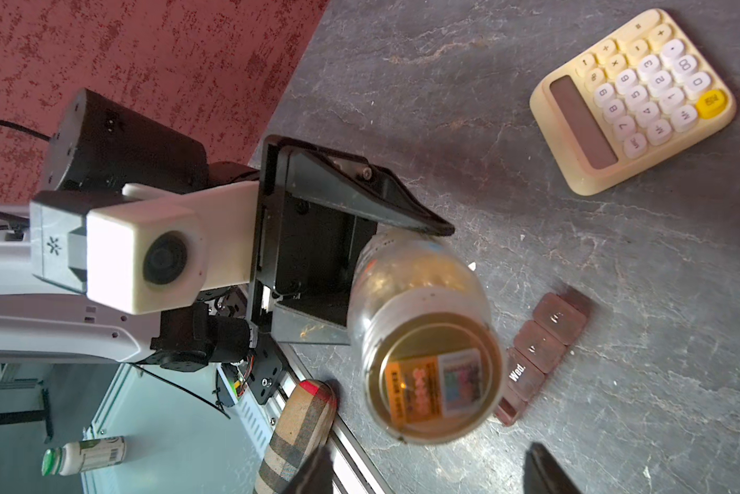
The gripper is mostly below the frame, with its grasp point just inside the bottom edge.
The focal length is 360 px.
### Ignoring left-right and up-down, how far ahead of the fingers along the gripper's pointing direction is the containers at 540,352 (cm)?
17.9 centimetres

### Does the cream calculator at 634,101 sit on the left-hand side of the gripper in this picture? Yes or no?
no

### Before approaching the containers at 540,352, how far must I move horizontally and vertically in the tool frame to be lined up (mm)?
right by 104 millimetres, down by 113 millimetres

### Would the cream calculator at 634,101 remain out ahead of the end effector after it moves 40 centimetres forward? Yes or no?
no

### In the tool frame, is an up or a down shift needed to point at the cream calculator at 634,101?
up

